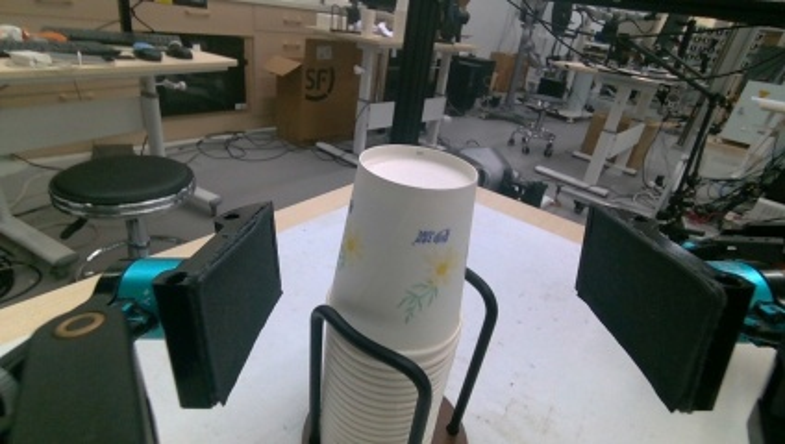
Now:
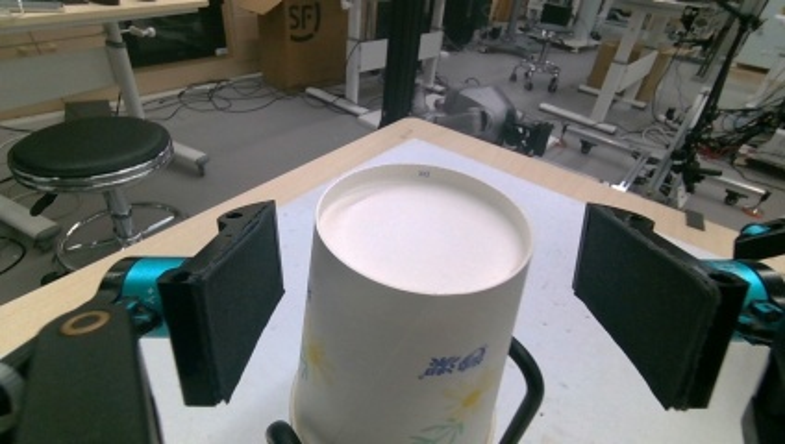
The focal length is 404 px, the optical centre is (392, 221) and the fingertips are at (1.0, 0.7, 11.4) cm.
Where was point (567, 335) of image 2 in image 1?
[537, 332]
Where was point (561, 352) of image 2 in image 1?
[531, 344]
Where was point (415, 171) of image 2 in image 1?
[414, 151]
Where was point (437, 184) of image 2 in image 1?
[426, 164]
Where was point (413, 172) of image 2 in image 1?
[413, 151]
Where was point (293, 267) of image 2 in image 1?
[294, 273]
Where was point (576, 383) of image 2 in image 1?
[543, 365]
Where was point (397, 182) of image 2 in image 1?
[403, 156]
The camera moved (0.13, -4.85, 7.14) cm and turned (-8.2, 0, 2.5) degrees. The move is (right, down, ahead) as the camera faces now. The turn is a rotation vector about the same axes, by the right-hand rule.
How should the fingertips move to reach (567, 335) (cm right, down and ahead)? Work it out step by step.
In image 1: (537, 332)
Lens distortion: small
With the camera's turn undone = (537, 332) rotated by (8.2, 0, -2.5) degrees = (536, 266)
Disparity in y = 266 − 335 = -69 px
Pixels from centre = 266 − 221 = 45 px
Depth = (focal length × move down − pixels from centre × move ahead) / disparity = (404 × (-4.85) − 45 × 7.14) / (-69) = (-1959.4 − 321.3) / (-69) = -2280.7 / (-69) = 33.1 cm
Right of the camera = (x − centre x) × depth / focal length = (567 − 392) × 33.1 / 404 = 14.3 cm
Down from the camera = (y − centre y) × depth / focal length = (335 − 221) × 33.1 / 404 = 9.3 cm
From the fingertips = (right, down, depth) − fingertips = (14.3, 9.3, 33.1) − (1.0, 0.7, 11.4) = (13.3, 8.6, 21.7) cm
Between the fingers? no
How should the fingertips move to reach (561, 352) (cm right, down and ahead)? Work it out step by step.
In image 1: (531, 344)
Lens distortion: small
With the camera's turn undone = (531, 344) rotated by (8.2, 0, -2.5) degrees = (531, 277)
Disparity in y = 277 − 352 = -75 px
Pixels from centre = 277 − 221 = 56 px
Depth = (focal length × move down − pixels from centre × move ahead) / disparity = (404 × (-4.85) − 56 × 7.14) / (-75) = (-1959.4 − 399.84) / (-75) = -2359.24 / (-75) = 31.5 cm
Right of the camera ≈ 13.3 cm
Down from the camera ≈ 10.3 cm
From the fingertips = (right, down, depth) − fingertips = (13.3, 10.3, 31.5) − (1.0, 0.7, 11.4) = (12.3, 9.6, 20.1) cm
Between the fingers? no
